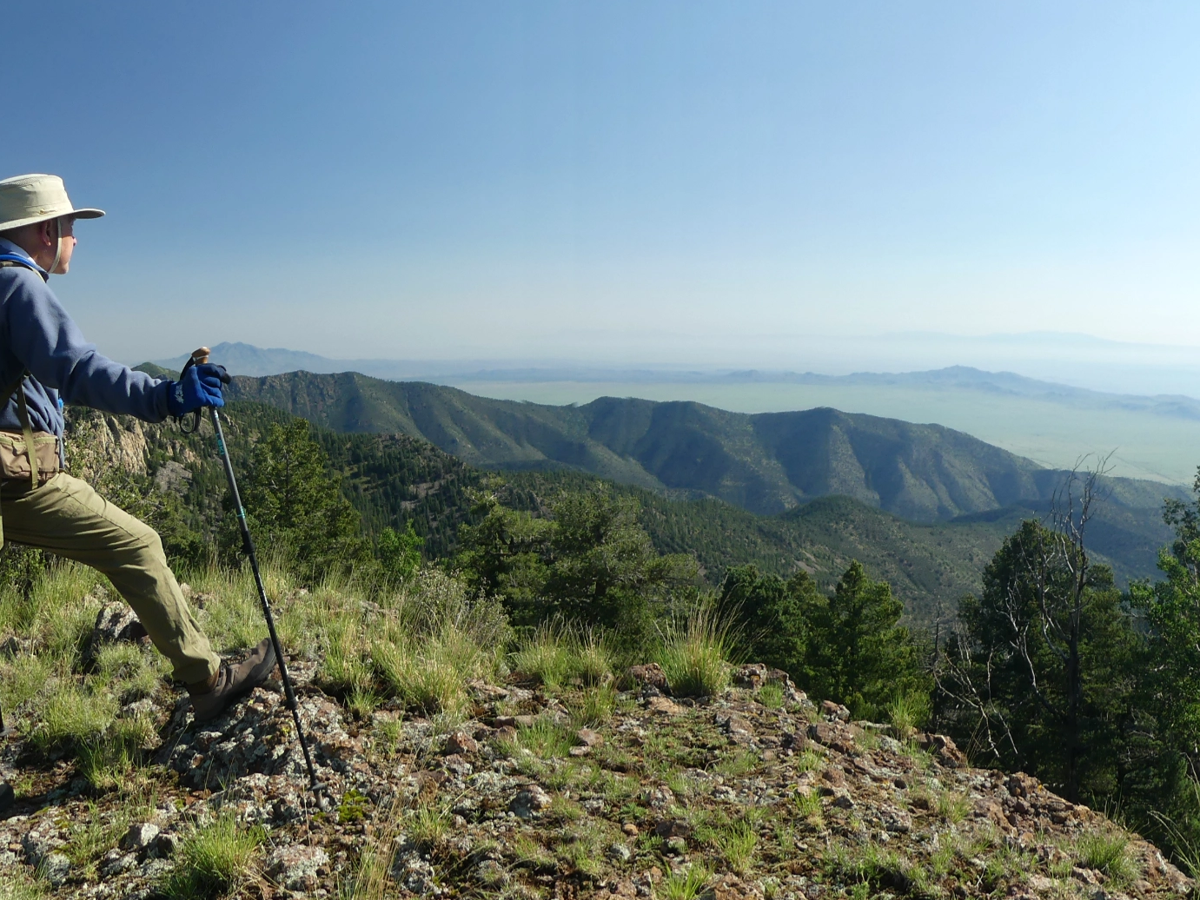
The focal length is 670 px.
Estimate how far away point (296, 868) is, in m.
2.68
